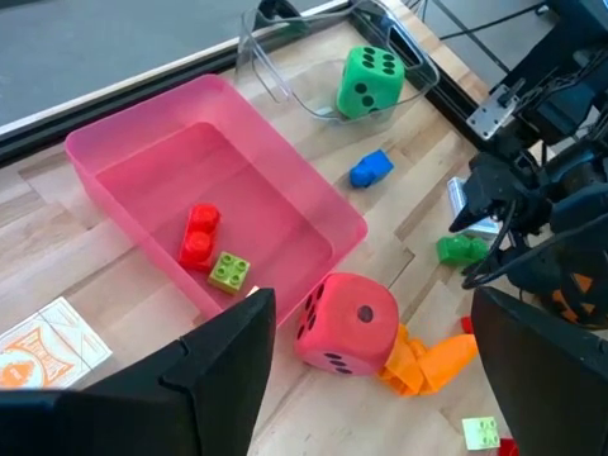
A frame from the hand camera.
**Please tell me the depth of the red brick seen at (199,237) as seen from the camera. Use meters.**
About 0.412 meters.

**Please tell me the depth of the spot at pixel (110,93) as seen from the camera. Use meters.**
About 0.481 meters.

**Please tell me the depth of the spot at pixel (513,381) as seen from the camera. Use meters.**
About 0.082 meters.

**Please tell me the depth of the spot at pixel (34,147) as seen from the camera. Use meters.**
About 0.429 meters.

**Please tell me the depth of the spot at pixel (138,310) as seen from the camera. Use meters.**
About 0.397 meters.

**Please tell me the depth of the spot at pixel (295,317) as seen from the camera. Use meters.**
About 0.446 meters.

